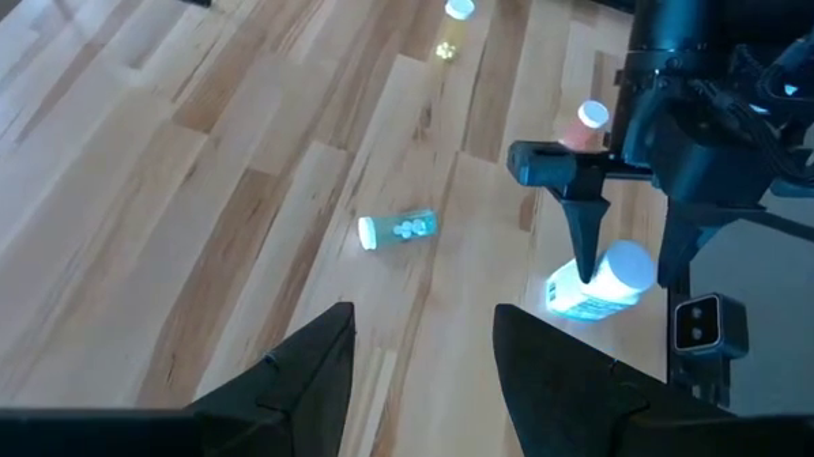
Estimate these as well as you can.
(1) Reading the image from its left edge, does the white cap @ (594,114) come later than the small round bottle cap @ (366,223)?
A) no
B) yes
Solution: B) yes
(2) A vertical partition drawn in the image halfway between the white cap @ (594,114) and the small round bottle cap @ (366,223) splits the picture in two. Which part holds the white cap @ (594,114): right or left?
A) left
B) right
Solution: B) right
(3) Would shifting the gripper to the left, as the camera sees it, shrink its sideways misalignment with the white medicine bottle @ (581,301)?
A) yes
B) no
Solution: B) no
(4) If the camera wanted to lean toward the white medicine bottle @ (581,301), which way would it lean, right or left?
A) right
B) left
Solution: A) right
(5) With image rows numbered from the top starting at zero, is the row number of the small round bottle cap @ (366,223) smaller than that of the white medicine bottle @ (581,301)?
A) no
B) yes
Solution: B) yes
